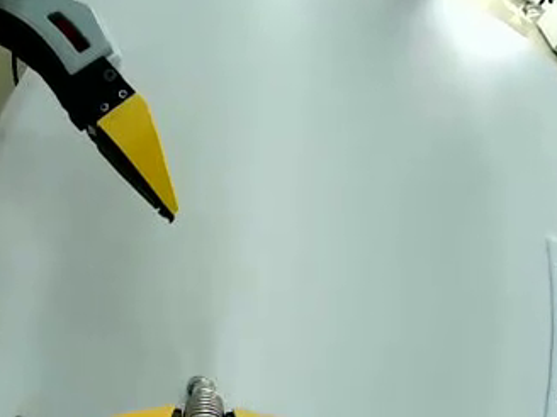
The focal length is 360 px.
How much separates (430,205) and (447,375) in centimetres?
13.9

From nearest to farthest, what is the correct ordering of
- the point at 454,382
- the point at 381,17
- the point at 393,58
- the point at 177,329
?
the point at 177,329 → the point at 454,382 → the point at 393,58 → the point at 381,17

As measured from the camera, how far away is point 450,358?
0.812 ft

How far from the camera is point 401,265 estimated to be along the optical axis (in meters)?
0.265

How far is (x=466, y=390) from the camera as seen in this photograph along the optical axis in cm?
24.1

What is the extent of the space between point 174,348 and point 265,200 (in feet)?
0.391

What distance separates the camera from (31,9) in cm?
10.4

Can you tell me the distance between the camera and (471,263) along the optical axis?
0.936ft

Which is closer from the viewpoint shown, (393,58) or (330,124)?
(330,124)

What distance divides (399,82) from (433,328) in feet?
0.787

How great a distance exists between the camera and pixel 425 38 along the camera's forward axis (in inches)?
15.95

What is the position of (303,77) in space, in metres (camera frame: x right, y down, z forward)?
(0.027, -0.120, 0.316)

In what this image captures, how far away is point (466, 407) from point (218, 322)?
0.218m

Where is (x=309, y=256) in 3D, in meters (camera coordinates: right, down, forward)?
(0.022, 0.033, 0.249)

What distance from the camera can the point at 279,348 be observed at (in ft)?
0.720

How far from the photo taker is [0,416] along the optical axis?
15.2 centimetres

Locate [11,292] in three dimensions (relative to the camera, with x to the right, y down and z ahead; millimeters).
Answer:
(-175, 54, 186)

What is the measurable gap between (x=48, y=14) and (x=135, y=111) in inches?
2.31

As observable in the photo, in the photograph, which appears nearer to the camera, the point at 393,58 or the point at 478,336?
the point at 478,336

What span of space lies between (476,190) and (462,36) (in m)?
0.278

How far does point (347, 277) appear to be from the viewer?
0.250 metres

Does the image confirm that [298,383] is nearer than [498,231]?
Yes

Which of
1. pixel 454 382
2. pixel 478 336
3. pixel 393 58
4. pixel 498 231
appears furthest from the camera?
pixel 393 58
